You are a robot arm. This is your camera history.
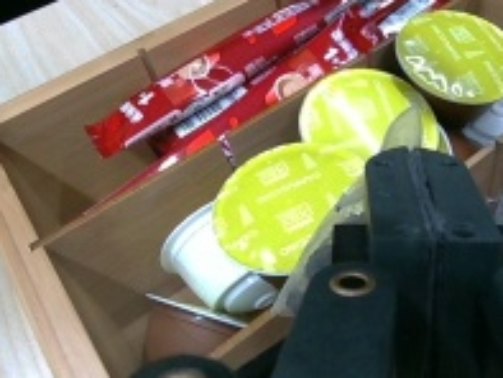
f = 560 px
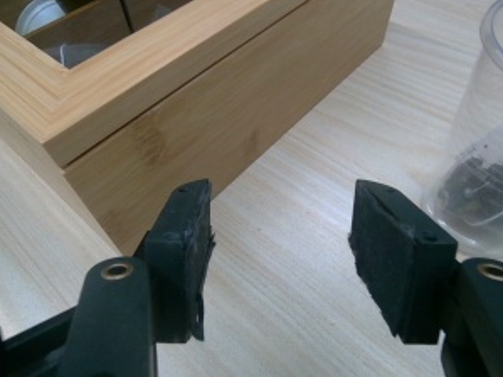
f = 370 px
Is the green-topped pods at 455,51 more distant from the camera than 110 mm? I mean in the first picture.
yes
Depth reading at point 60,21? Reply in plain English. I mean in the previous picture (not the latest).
Seen from the camera, point 60,21 lies at a depth of 417 mm.
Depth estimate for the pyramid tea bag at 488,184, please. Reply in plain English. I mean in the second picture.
The camera sees the pyramid tea bag at 488,184 at a depth of 135 mm.
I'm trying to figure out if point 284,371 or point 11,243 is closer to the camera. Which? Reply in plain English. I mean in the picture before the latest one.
Of point 284,371 and point 11,243, the one in front from the camera's view is point 284,371.
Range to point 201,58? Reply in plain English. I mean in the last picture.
The estimated depth of point 201,58 from the camera is 130 mm.
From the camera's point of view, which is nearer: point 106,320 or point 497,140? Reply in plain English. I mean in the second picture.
Of point 106,320 and point 497,140, nearest the camera position is point 106,320.
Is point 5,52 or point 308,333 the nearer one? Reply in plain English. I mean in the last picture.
Of point 308,333 and point 5,52, the one nearer the lens is point 5,52.
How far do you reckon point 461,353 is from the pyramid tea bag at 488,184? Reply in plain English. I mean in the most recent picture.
A straight line from point 461,353 to the pyramid tea bag at 488,184 would be 90 mm long.
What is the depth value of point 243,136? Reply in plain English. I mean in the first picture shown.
The distance from the camera to point 243,136 comes out to 211 mm.
